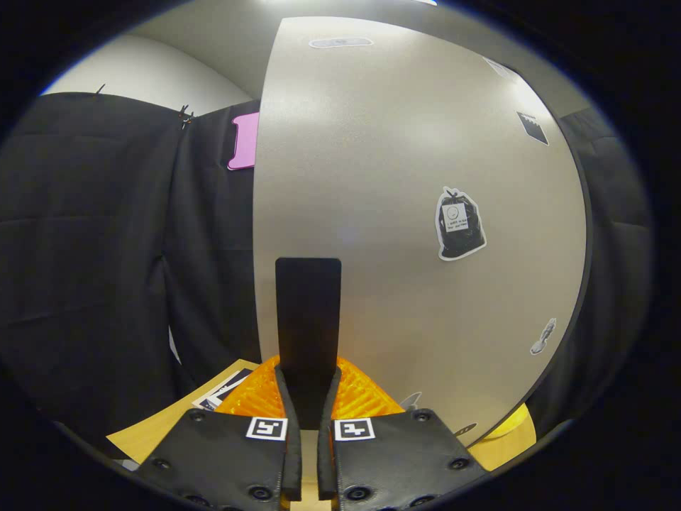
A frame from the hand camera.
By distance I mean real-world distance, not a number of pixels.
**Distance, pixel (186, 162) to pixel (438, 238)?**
~107.5cm

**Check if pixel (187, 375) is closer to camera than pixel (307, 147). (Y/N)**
N

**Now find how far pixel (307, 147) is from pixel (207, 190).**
Around 84.3cm, point to point.

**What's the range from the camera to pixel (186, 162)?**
Somewhere near 76.8cm.

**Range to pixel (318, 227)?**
Depth: 12.6cm.

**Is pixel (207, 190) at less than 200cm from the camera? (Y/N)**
Y

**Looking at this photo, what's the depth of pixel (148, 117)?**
Roughly 62.2cm from the viewpoint.

